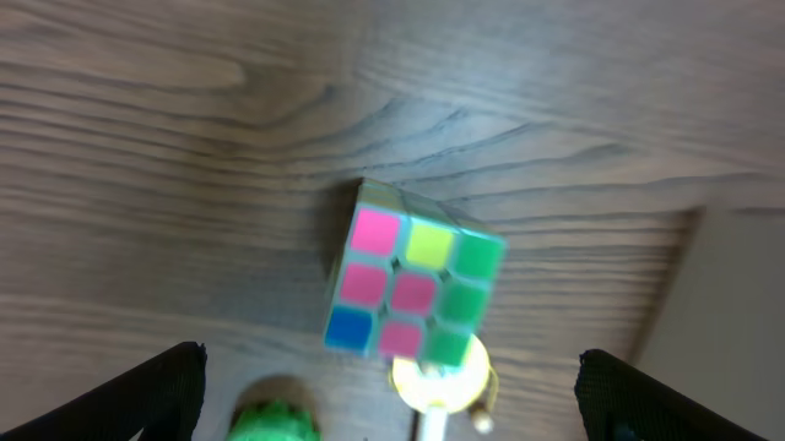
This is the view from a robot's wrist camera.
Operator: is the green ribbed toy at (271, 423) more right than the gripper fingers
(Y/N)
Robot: N
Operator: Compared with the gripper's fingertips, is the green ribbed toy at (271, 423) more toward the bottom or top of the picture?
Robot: bottom
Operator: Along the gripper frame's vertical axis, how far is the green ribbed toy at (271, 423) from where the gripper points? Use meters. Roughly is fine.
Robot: down 0.10 m
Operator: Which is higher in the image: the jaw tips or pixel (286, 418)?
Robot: the jaw tips
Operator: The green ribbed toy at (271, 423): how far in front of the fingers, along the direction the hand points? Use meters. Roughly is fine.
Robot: 0.06 m
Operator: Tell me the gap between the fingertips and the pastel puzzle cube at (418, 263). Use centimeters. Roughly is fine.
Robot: 5 cm
